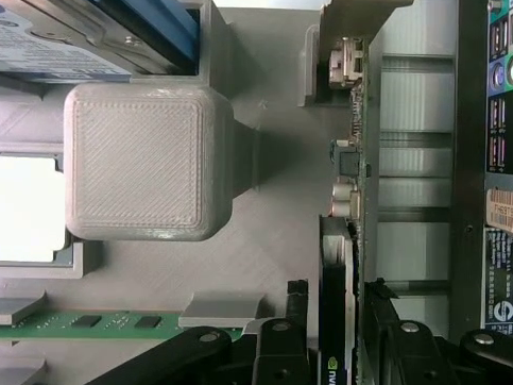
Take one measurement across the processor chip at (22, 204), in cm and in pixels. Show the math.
Physical size: about 4.9 cm
Edge pixels: (22, 157), (22, 261)
Apparent size = 261 - 157 = 104 px
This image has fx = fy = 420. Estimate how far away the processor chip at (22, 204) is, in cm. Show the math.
Depth = focal length * physical size / apparent size = 420 * 4.9 / 104 = 19.8 cm
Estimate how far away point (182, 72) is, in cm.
17.3
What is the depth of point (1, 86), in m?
0.183
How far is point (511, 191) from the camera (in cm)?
18.2
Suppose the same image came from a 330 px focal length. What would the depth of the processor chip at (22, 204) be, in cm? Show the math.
Depth = focal length * physical size / apparent size = 330 * 4.9 / 104 = 15.5 cm
